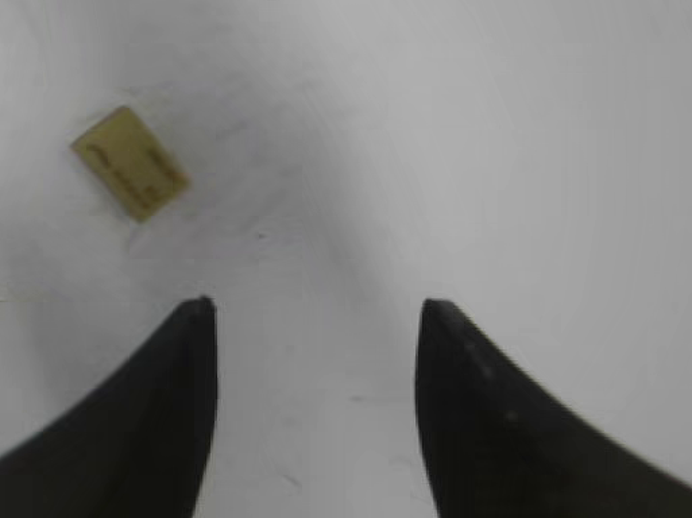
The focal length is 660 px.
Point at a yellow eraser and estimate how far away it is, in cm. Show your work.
Position in the image: (120, 150)
Edge pixels: (98, 124), (165, 202)
Apparent size = sqrt((165 - 98)^2 + (202 - 124)^2) = 103 px
Physical size ≈ 3.3 cm
Distance = focal length * physical size / apparent size = 660 * 3.3 / 103 = 21.1 cm
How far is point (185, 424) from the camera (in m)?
0.095
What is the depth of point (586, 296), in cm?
28.3
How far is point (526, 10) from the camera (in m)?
0.257
